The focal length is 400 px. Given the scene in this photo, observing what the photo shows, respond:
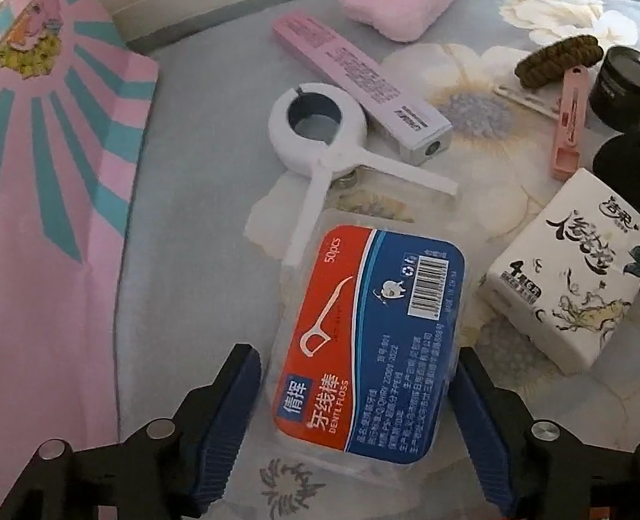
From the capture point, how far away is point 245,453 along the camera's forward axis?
0.132 metres

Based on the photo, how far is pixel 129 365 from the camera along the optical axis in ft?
0.508

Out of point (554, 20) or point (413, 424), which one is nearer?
point (413, 424)

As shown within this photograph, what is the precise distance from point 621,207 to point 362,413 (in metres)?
0.119

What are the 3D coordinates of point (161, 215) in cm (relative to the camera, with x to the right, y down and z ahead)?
(-7.9, -2.2, 18.5)

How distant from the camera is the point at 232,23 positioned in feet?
0.770

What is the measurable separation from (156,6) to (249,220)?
6.97 inches

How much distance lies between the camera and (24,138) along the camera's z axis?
0.114 metres

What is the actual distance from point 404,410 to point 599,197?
4.15 inches

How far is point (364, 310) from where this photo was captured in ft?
0.369

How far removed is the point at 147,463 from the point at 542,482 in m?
0.080

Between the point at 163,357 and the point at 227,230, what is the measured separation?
6.2 centimetres

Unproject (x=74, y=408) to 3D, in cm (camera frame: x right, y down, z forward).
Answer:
(-9.3, 5.5, 12.0)

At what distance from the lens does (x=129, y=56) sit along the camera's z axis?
205 millimetres

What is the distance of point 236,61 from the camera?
0.739ft

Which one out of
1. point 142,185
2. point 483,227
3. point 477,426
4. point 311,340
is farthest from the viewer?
point 142,185

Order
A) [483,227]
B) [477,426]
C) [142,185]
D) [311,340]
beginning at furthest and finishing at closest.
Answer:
[142,185]
[483,227]
[311,340]
[477,426]

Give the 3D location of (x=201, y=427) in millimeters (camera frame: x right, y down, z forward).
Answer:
(-27, 38, 82)

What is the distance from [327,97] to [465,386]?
13.7cm

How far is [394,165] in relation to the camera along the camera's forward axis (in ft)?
0.524

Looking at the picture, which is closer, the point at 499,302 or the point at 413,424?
the point at 413,424

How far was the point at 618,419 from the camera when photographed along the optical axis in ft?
0.357

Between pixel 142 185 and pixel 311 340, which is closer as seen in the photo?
pixel 311 340
